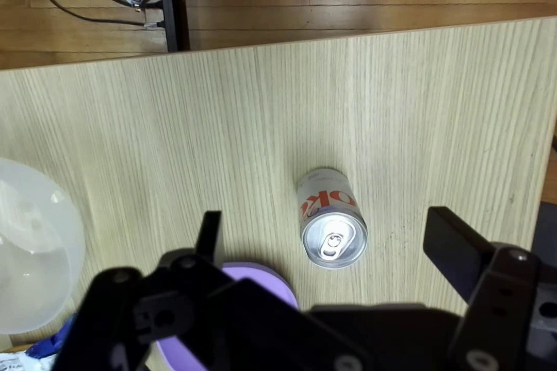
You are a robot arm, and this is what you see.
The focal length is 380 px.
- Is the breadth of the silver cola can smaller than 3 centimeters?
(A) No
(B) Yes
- (A)
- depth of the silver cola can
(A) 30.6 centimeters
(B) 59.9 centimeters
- (A)
